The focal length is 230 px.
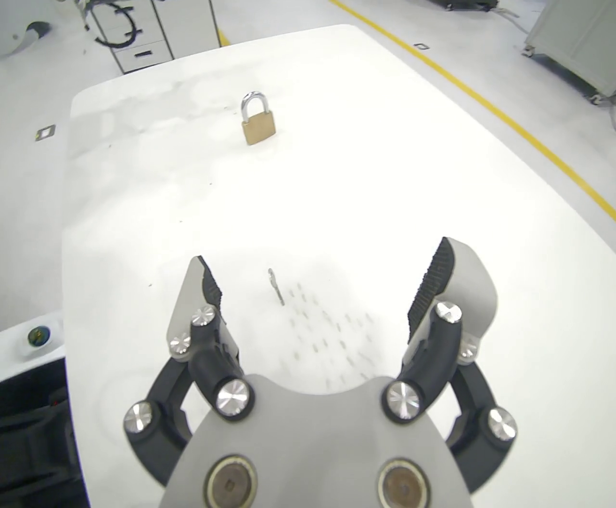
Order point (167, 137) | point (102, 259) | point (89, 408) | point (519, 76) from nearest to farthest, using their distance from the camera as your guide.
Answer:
point (89, 408)
point (102, 259)
point (167, 137)
point (519, 76)

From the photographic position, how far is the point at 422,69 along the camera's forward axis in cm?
186.1

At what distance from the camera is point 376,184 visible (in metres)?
0.289

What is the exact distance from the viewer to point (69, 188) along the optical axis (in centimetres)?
28.4

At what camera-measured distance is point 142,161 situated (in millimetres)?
305

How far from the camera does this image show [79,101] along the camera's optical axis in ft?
1.263

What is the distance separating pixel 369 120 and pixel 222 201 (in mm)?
251

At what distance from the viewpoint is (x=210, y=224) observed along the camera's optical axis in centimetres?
25.8

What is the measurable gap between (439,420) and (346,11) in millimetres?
3594

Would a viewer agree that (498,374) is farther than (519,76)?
No

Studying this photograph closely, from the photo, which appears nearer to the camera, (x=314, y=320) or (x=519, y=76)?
(x=314, y=320)

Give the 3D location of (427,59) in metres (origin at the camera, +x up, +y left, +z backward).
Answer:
(1.602, -0.995, -1.947)

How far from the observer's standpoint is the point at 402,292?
224 mm

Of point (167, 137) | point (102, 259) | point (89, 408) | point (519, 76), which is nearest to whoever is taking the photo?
point (89, 408)

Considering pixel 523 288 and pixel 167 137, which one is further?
pixel 167 137

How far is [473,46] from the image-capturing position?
214.7 cm

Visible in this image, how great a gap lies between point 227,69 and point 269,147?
0.803 feet

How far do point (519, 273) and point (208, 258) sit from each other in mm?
328

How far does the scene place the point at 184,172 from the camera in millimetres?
295

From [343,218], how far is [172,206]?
207 millimetres

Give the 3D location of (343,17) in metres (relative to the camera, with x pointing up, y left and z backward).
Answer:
(2.423, -0.317, -2.354)

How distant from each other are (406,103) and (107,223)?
1.534ft

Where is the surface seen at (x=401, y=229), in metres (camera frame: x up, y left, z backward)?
(0.013, -0.099, -0.258)
